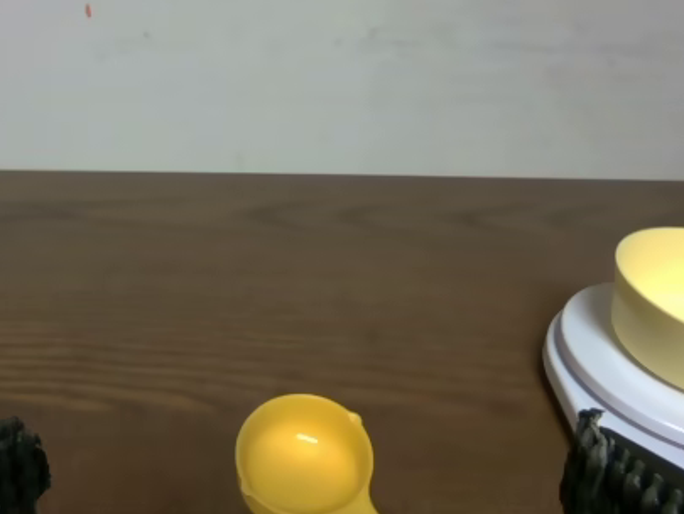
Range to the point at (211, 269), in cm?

Roughly 43.6 centimeters.

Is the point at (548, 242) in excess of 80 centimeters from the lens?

No.

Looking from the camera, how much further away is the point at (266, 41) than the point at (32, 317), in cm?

Roughly 16.5 centimeters.

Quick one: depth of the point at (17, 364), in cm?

Roughly 33.1 centimeters.

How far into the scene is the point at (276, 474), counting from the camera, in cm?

Roughly 26.6 centimeters.

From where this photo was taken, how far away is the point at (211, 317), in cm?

Roughly 38.4 centimeters.

